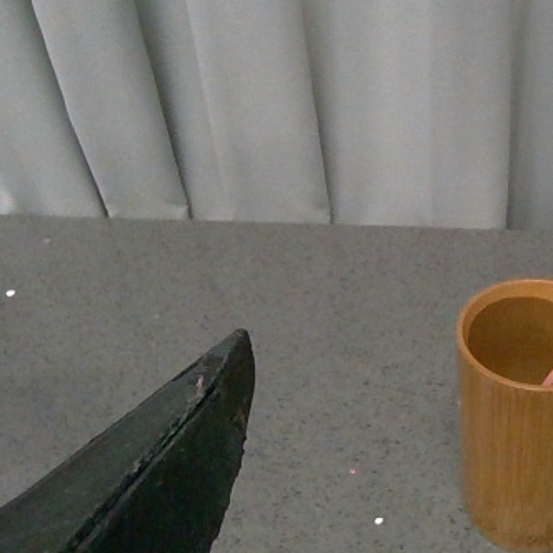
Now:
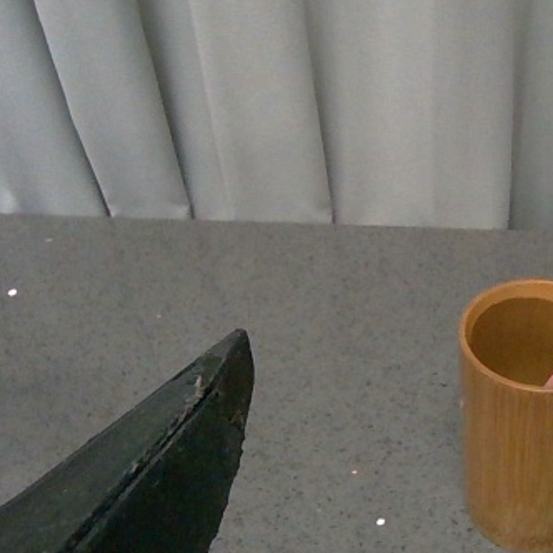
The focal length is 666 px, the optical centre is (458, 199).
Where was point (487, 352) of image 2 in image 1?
[484, 351]
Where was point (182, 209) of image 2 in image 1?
[180, 209]
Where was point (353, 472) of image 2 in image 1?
[352, 471]
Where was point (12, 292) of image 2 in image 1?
[10, 293]
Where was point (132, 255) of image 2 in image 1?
[130, 256]
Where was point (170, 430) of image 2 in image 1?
on the gripper
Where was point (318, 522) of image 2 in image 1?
[317, 521]
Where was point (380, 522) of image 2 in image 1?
[378, 521]
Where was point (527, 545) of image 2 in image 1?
[524, 544]
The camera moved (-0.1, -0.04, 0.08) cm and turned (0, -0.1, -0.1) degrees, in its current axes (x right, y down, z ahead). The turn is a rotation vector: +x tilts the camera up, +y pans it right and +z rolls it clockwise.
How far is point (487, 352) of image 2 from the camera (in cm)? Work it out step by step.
Same point in image 1: (484, 351)
Lens distortion: small
With the camera's turn undone = (484, 351) rotated by (0, 0.1, 0.1) degrees = (485, 351)
Shift in x = 485 - 487 = -2 px, too small to triangulate
Depth by eye ≈ 36.1 cm
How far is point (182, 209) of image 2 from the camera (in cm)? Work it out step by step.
Same point in image 1: (180, 209)
Lens distortion: small
With the camera's turn undone = (180, 209) rotated by (0, 0.1, 0.1) degrees = (181, 209)
Shift in x = 181 - 182 = -1 px, too small to triangulate
Depth by eye ≈ 65.7 cm
